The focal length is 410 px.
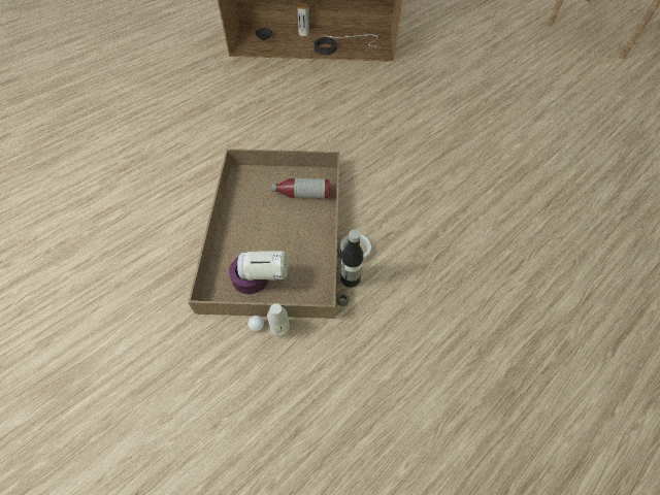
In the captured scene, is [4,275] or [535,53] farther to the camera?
[535,53]

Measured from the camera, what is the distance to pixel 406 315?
3.830ft

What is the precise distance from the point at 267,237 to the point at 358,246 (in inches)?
14.46

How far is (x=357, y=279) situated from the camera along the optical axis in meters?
1.190

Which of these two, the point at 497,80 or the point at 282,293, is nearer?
the point at 282,293

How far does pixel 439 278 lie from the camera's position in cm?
123.4

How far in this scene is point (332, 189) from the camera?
143.0 cm

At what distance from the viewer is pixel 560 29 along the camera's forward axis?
6.672ft

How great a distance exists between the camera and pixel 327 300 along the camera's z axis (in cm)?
118.9

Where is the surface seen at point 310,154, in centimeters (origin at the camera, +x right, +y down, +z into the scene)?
(-6.7, -32.9, 143.9)

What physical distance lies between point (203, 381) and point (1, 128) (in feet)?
4.519

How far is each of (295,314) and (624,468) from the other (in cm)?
87.2

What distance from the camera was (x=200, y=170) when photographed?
4.863 feet

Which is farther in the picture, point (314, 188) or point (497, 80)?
point (497, 80)

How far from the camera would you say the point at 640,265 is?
1263mm

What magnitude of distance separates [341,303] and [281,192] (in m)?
0.455

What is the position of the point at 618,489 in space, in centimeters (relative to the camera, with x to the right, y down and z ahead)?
(65.7, 55.1, 92.9)
